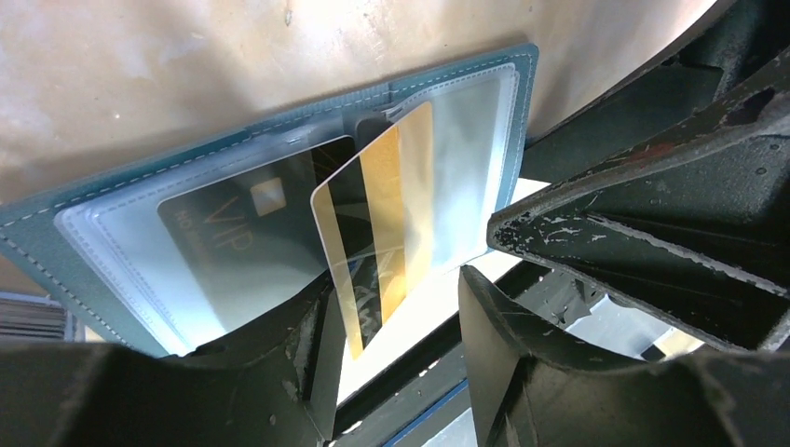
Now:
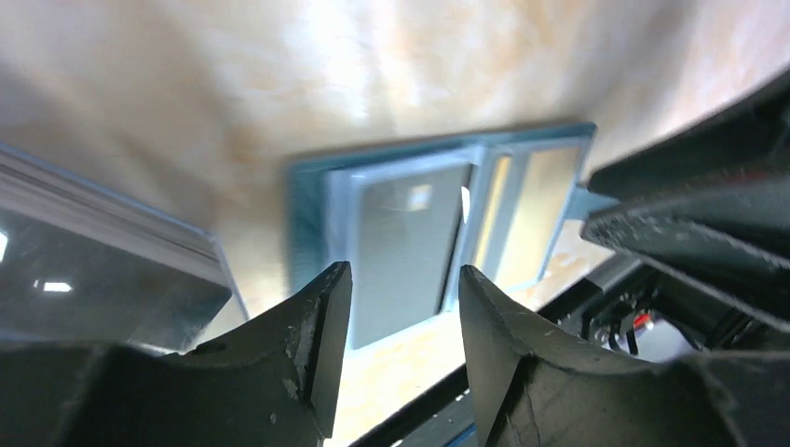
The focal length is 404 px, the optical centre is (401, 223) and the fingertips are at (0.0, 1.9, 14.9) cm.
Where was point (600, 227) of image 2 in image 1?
[504, 232]
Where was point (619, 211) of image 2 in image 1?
[521, 212]
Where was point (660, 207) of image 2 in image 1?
[563, 203]
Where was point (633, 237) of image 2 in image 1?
[543, 241]
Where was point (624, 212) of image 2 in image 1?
[526, 213]
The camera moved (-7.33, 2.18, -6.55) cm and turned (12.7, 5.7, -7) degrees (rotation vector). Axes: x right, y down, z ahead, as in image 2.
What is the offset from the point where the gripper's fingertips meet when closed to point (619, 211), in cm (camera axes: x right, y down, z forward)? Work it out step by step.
Same point in image 1: (521, 212)
Lens distortion: small
Corrected for the turn = (521, 212) rotated by (-12.7, -5.7, 7) degrees = (475, 314)
Parallax in x = 475 - 619 = -144 px
Pixels from centre = 475 - 401 = 74 px
Depth = (focal length * move right - pixels from centre * move ahead) / parallax = (404 * (-7.33) - 74 * (-6.55)) / (-144) = (-2961.32 - (-484.7)) / (-144) = -2476.62 / (-144) = 17.2 cm
Right of the camera = (x - centre x) * depth / focal length = (619 - 401) * 17.2 / 404 = 9.3 cm
Down from the camera = (y - centre y) * depth / focal length = (211 - 223) * 17.2 / 404 = -0.5 cm
From the fingertips = (right, down, depth) - fingertips = (9.3, -0.5, 17.2) - (0.0, 1.9, 14.9) = (9.3, -2.4, 2.3) cm
Would closing now pinch that exact spot? no
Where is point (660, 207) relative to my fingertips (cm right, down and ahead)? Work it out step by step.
Same point in image 1: (563, 203)
Lens distortion: small
Corrected for the turn = (563, 203) rotated by (-12.7, -5.7, 7) degrees = (516, 310)
Parallax in x = 516 - 660 = -144 px
Pixels from centre = 516 - 401 = 115 px
Depth = (focal length * move right - pixels from centre * move ahead) / parallax = (404 * (-7.33) - 115 * (-6.55)) / (-144) = (-2961.32 - (-753.25)) / (-144) = -2208.07 / (-144) = 15.3 cm
Right of the camera = (x - centre x) * depth / focal length = (660 - 401) * 15.3 / 404 = 9.8 cm
Down from the camera = (y - centre y) * depth / focal length = (207 - 223) * 15.3 / 404 = -0.6 cm
From the fingertips = (right, down, depth) - fingertips = (9.8, -0.6, 15.3) - (0.0, 1.9, 14.9) = (9.8, -2.5, 0.4) cm
Would closing now pinch that exact spot? no
